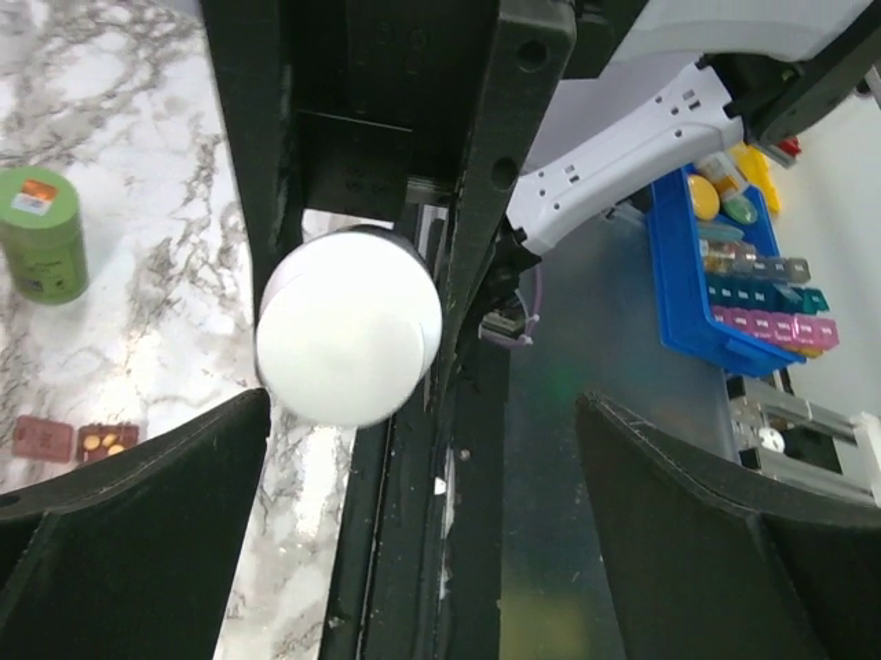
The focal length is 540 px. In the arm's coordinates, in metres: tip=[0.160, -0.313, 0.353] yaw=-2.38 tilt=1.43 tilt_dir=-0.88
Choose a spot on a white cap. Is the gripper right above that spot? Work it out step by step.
White cap: at (350, 310)
Spot straight below the gripper: (239, 561)
Offset right in the picture ≈ -0.029 m, ignoring height (the point only appears right of the landing spot because of the viewpoint)
Offset up in the picture ≈ 0.007 m
Picture right, in the arm's axes = (cos(yaw), sin(yaw)) = (cos(-2.38), sin(-2.38)) = (-0.724, -0.690)
Picture up, in the arm's axes = (-sin(yaw), cos(yaw)) = (0.690, -0.724)
Move = offset right × picture right + offset up × picture up = -0.029 × (-0.724, -0.690) + 0.007 × (0.690, -0.724) = (0.026, 0.015) m
New position = tip + move = (0.160, -0.313) + (0.026, 0.015) = (0.186, -0.298) m
Distance to move = √(0.026² + 0.015²) = 0.030 m
Lined up (within 0.02 m)? 0.030 ≥ 0.02, so no
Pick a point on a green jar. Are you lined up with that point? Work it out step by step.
Green jar: at (41, 227)
Spot straight below the gripper: (239, 561)
Offset right in the picture ≈ -0.171 m
Offset up in the picture ≈ 0.176 m
Picture right, in the arm's axes = (cos(yaw), sin(yaw)) = (cos(-2.38), sin(-2.38)) = (-0.724, -0.690)
Picture up, in the arm's axes = (-sin(yaw), cos(yaw)) = (0.690, -0.724)
Move = offset right × picture right + offset up × picture up = -0.171 × (-0.724, -0.690) + 0.176 × (0.690, -0.724) = (0.245, -0.009) m
New position = tip + move = (0.160, -0.313) + (0.245, -0.009) = (0.405, -0.322) m
Distance to move = √(0.245² + (-0.009)²) = 0.245 m
Lined up (within 0.02 m)? 0.245 ≥ 0.02, so no
